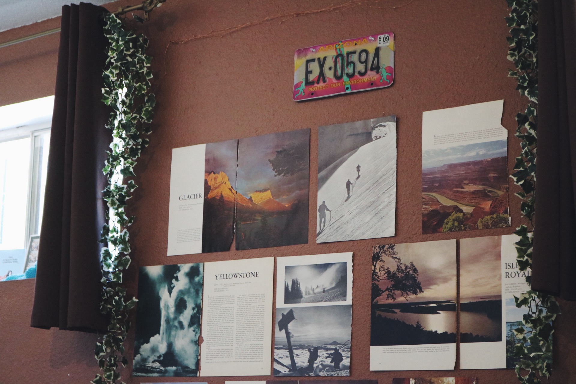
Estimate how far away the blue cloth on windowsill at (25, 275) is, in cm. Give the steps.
Edges: (4, 280), (37, 266)
Physical span ≈ 17.5 cm
Span in pixels = √((37 - 4)² + (280 - 266)²) = 36 px
Focal length ≈ 690 px
Depth = focal length × physical span / span in pixels = 690 × 17.5 / 36 = 335.4 cm
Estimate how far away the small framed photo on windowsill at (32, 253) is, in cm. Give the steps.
Edges: (32, 235), (25, 272)
Physical span ≈ 19.3 cm
Span in pixels = √((32 - 25)² + (272 - 235)²) = 38 px
Depth = focal length × physical span / span in pixels = 690 × 19.3 / 38 = 350.4 cm
